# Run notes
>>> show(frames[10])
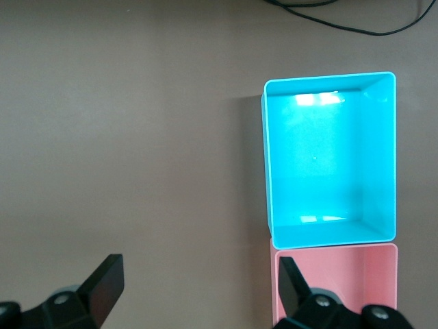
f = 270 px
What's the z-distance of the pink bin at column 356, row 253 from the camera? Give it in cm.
approx. 61.7 cm
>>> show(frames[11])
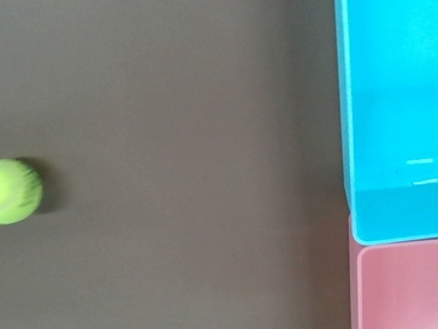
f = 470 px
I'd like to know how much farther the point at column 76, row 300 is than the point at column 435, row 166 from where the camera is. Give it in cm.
approx. 9.5 cm
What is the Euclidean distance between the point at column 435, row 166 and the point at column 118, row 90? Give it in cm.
approx. 35.2 cm
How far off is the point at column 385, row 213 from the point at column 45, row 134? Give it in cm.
approx. 37.1 cm
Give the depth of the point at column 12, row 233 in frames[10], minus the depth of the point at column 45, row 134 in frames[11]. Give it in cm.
9.5 cm
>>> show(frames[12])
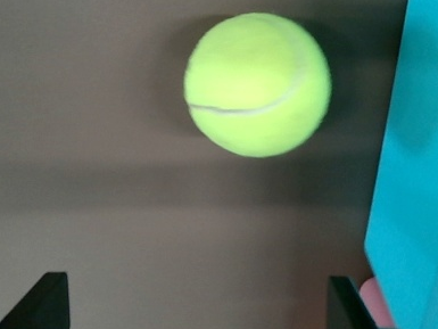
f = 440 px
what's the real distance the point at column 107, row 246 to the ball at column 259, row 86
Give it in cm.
approx. 16.5 cm
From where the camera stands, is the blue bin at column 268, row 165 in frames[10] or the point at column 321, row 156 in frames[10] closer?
the blue bin at column 268, row 165 in frames[10]
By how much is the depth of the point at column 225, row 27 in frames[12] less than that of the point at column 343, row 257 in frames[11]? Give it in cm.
35.1 cm
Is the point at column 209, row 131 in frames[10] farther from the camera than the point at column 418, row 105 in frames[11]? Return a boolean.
true
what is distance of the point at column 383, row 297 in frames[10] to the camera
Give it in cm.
approx. 56.0 cm
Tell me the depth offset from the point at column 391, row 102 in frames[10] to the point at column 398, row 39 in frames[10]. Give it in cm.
approx. 7.6 cm
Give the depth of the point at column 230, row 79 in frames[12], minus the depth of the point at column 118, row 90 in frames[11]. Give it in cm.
-31.8 cm
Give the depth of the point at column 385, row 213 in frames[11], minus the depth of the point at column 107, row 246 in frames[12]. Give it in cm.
17.5 cm
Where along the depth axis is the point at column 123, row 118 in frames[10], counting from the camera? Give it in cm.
approx. 58.9 cm
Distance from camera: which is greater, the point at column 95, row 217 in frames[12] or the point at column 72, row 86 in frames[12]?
the point at column 95, row 217 in frames[12]
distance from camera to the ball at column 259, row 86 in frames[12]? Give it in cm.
approx. 17.8 cm
